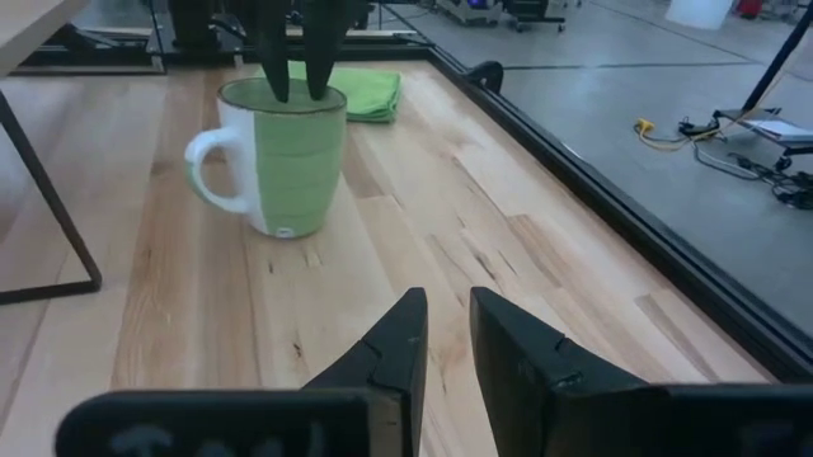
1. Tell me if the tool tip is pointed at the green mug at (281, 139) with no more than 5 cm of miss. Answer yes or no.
no
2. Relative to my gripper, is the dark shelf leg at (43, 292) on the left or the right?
left
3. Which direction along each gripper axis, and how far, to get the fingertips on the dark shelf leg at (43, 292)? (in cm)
left: 25.0, down: 7.7 and forward: 14.0
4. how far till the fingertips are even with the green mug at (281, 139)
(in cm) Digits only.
17.0
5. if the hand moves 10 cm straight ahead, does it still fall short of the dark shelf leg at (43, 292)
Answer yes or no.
yes
